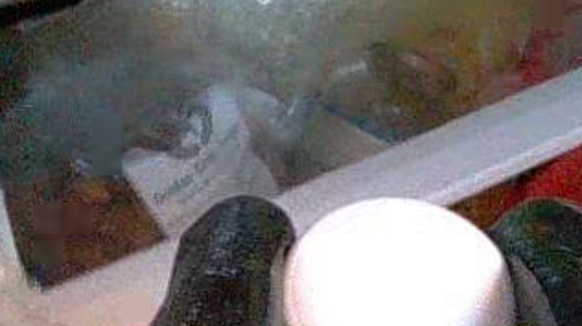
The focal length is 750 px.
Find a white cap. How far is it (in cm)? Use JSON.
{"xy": [398, 310], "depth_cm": 8.3}
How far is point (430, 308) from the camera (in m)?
0.08
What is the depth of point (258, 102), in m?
0.42
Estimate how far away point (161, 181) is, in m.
0.34
